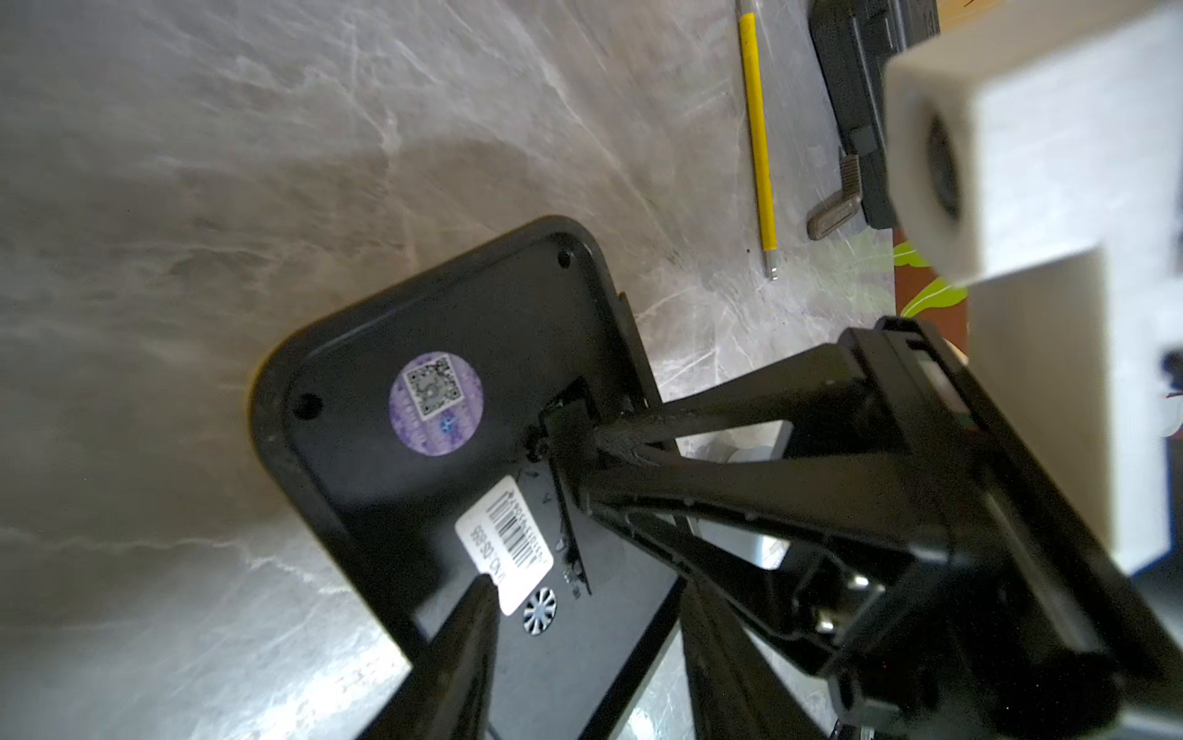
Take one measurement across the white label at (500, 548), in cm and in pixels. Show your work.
True size: about 1.9 cm
Opposite edges: (475, 564), (538, 527)
Apparent size = sqrt((538 - 475)^2 + (564 - 527)^2) = 73 px
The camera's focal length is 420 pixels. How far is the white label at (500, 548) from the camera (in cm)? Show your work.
Distance from the camera = focal length * true size / apparent size = 420 * 1.9 / 73 = 10.9 cm
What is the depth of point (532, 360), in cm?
11.8
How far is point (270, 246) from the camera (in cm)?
10.7
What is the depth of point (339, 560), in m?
0.086
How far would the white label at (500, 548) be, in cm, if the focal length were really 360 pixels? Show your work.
Distance from the camera = focal length * true size / apparent size = 360 * 1.9 / 73 = 9.4 cm
